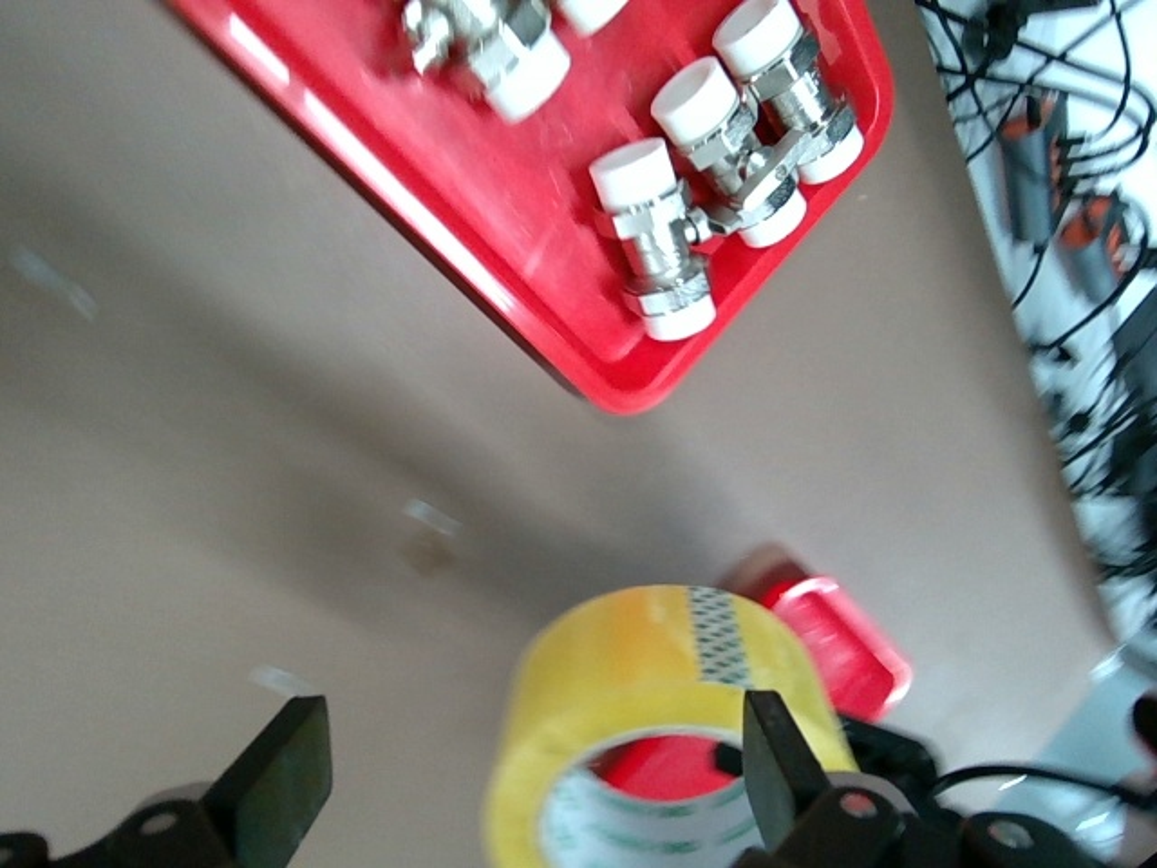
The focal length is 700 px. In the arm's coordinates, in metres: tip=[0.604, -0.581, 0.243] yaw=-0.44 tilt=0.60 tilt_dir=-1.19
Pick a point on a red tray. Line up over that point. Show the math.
Red tray: pixel (492, 198)
Going straight down, the gripper lands at: (345, 368)
Offset right in the picture ≈ 0.087 m
Offset up in the picture ≈ 0.076 m
Picture right, in the arm's axes = (cos(yaw), sin(yaw)) = (cos(-0.44), sin(-0.44)) = (0.905, -0.426)
Picture up, in the arm's axes = (-sin(yaw), cos(yaw)) = (0.426, 0.905)
Move = offset right × picture right + offset up × picture up = 0.087 × (0.905, -0.426) + 0.076 × (0.426, 0.905) = (0.111, 0.032) m
Goal = tip + move = (0.604, -0.581) + (0.111, 0.032) = (0.715, -0.549) m
Length of the move = √(0.111² + 0.032²) = 0.116 m
Lined up to begin with (within 0.02 m)? 0.116 ≥ 0.02, so no
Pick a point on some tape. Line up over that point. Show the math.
Tape: pixel (644, 660)
Going straight down, the gripper lands at: (345, 368)
Offset right in the picture ≈ 0.044 m
Offset up in the picture ≈ -0.028 m
Picture right, in the arm's axes = (cos(yaw), sin(yaw)) = (cos(-0.44), sin(-0.44)) = (0.905, -0.426)
Picture up, in the arm's axes = (-sin(yaw), cos(yaw)) = (0.426, 0.905)
Move = offset right × picture right + offset up × picture up = 0.044 × (0.905, -0.426) + (-0.028) × (0.426, 0.905) = (0.028, -0.044) m
Goal = tip + move = (0.604, -0.581) + (0.028, -0.044) = (0.632, -0.625) m
Length of the move = √(0.028² + (-0.044)²) = 0.052 m
Lined up to begin with (within 0.02 m)? 0.052 ≥ 0.02, so no
